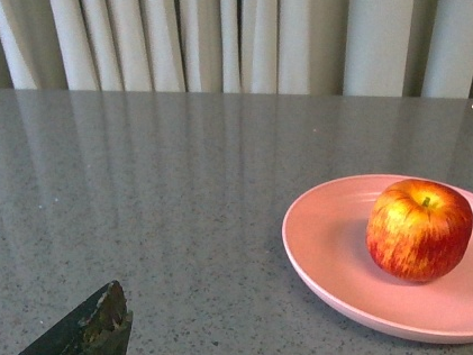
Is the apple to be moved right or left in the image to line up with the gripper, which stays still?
left
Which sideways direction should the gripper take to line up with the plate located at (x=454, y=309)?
right
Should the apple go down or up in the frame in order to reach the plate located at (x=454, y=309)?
down
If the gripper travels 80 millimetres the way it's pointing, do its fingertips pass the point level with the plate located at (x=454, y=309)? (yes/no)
no
